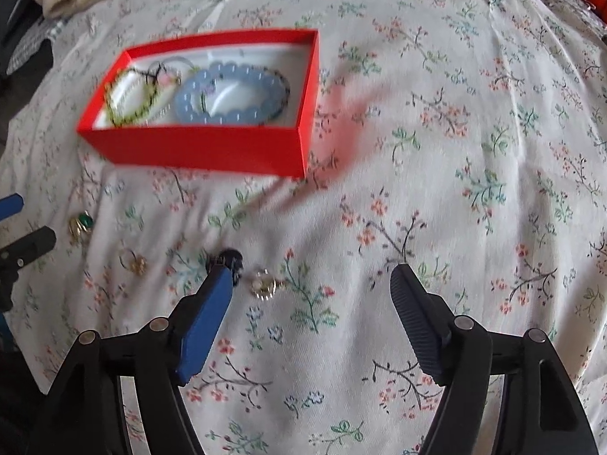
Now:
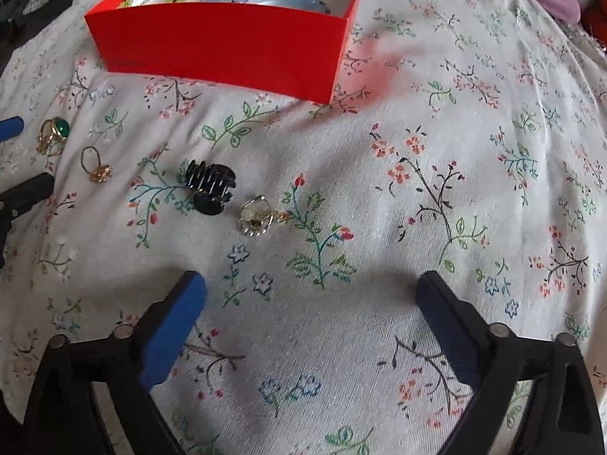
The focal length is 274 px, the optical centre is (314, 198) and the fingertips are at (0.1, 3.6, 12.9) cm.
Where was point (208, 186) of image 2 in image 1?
[224, 267]
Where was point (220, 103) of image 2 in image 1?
[217, 193]
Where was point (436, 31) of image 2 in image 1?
[402, 56]
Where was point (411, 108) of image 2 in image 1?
[375, 171]
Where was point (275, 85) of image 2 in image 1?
[258, 168]
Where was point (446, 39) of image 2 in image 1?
[413, 63]
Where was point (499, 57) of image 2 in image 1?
[471, 66]
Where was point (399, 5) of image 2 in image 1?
[363, 32]
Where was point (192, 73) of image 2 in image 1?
[186, 165]
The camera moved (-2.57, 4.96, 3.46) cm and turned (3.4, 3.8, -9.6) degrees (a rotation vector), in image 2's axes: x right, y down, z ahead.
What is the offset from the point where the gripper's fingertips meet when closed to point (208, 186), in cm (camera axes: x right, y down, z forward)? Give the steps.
In image 1: (224, 267)
Lens distortion: too large to triangulate
Depth ≈ 11.5 cm
Right of the camera ≈ -4.7 cm
Down from the camera ≈ -0.6 cm
Offset = (right, down, depth) − fingertips = (-4.7, -0.6, 11.5) − (0.1, 3.6, 12.9) = (-4.8, -4.2, -1.4) cm
Between the fingers? no
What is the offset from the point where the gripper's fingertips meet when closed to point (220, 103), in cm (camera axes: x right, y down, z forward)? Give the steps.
In image 1: (217, 193)
Lens distortion: too large to triangulate
Depth ≈ 14.5 cm
Right of the camera ≈ -5.4 cm
Down from the camera ≈ -5.5 cm
Offset = (right, down, depth) − fingertips = (-5.4, -5.5, 14.5) − (0.1, 3.6, 12.9) = (-5.5, -9.1, 1.6) cm
Between the fingers? no
